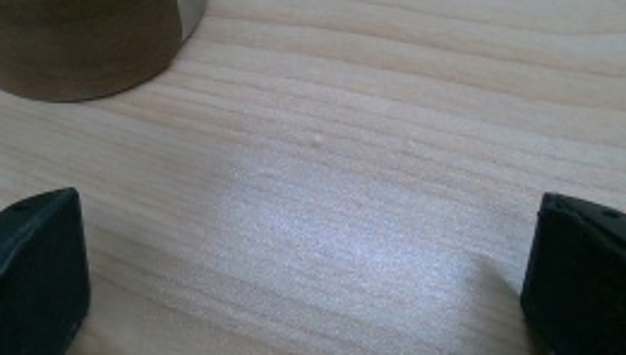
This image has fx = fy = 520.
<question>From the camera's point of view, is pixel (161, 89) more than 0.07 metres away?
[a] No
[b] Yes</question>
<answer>b</answer>
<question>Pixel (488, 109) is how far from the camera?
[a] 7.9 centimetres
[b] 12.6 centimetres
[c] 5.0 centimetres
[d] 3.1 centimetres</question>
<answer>b</answer>
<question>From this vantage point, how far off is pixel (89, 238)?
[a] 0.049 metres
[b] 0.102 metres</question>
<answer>b</answer>
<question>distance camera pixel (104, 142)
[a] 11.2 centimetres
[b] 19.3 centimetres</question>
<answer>a</answer>
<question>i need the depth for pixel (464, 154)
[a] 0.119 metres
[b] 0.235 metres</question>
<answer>a</answer>
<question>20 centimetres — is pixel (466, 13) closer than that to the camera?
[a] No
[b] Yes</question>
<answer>b</answer>
